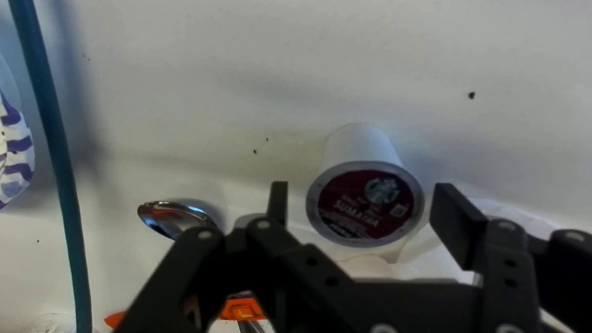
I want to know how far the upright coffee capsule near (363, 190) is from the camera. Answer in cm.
Roughly 14.5 cm.

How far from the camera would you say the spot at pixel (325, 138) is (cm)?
About 18.6 cm.

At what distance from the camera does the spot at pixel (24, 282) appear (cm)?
Somewhere near 28.2 cm.

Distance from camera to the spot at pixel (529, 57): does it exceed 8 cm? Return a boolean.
true

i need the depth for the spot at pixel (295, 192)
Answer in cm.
The camera is 20.7 cm from the spot at pixel (295, 192).

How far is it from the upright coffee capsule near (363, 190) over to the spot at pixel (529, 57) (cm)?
Around 9.4 cm, point to point.

